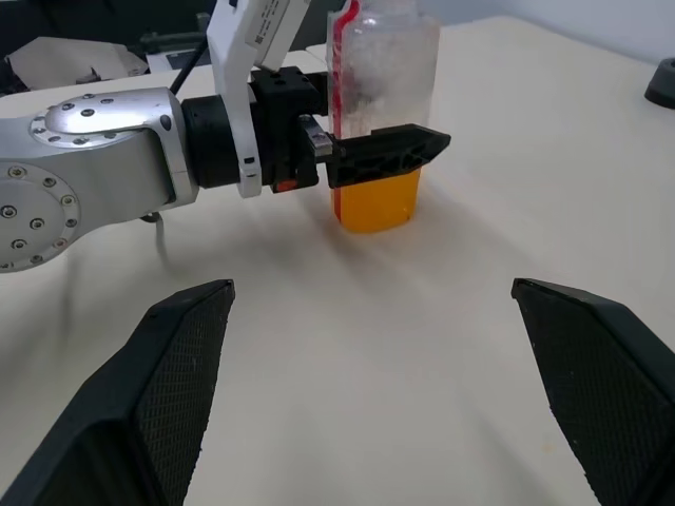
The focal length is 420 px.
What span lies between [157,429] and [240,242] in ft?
0.76

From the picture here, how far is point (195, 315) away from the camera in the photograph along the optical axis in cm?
7.9

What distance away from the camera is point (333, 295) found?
0.25m

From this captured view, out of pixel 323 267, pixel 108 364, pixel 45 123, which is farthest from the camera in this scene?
pixel 323 267

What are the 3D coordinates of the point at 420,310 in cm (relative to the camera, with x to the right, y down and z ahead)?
(5.2, 3.2, 24.3)

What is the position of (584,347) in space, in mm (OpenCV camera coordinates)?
(46, 17, 75)

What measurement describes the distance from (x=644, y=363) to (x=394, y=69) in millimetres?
189

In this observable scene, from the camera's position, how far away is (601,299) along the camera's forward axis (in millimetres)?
78

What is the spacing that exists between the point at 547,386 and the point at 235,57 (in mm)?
180

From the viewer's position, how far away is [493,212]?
0.31m

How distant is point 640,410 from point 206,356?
0.245ft

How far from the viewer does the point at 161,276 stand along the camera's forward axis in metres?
0.27

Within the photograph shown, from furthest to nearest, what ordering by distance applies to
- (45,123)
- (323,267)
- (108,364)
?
1. (323,267)
2. (45,123)
3. (108,364)

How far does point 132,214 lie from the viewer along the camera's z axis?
0.21m

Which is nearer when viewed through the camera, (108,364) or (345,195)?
(108,364)

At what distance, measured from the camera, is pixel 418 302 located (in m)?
0.25

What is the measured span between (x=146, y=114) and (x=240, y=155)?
0.159ft

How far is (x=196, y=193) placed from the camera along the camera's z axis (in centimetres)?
23.2

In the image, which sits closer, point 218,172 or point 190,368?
point 190,368

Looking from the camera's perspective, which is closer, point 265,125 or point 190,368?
point 190,368

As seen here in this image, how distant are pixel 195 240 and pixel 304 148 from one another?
4.52 inches

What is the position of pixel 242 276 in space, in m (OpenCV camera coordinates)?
(-0.056, 0.014, 0.265)

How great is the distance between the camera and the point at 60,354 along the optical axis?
0.740 feet
